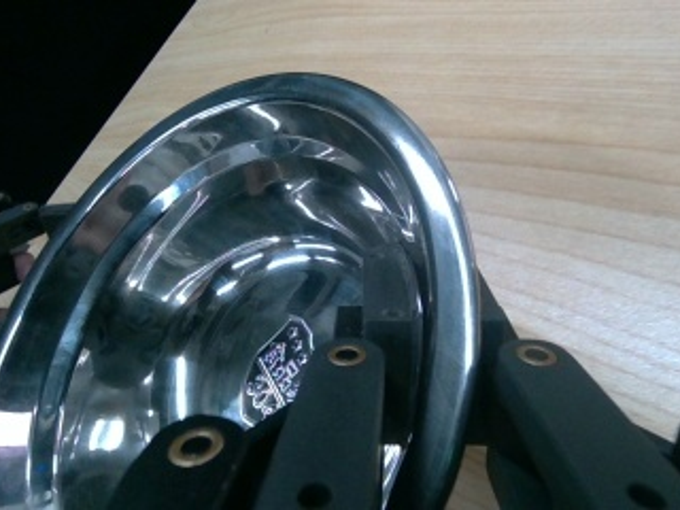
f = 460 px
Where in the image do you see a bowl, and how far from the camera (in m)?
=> x=243, y=296, 0.18 metres
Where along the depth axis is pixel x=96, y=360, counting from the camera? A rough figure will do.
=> 0.18 metres
